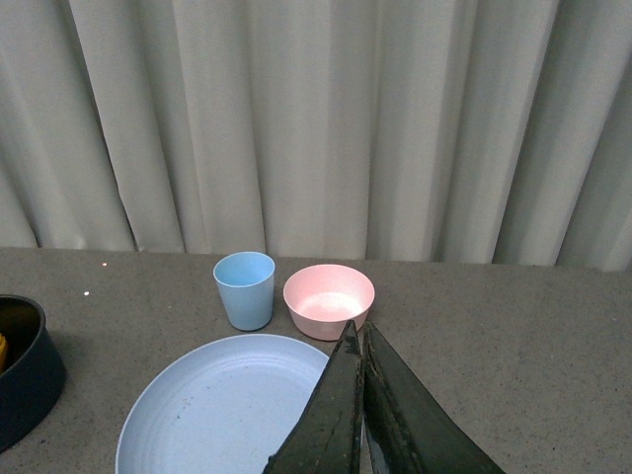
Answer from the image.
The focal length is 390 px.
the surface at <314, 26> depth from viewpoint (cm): 48.7
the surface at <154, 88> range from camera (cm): 56.1
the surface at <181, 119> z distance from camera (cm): 57.9
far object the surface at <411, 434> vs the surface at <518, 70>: surface at <518, 70>
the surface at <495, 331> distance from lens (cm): 51.7
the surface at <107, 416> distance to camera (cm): 41.1
